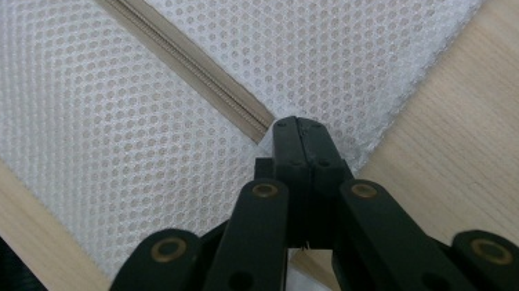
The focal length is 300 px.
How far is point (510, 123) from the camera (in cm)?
10.6
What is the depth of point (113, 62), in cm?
12.6
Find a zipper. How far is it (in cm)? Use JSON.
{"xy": [159, 35], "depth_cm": 12.4}
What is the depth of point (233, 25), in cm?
12.2
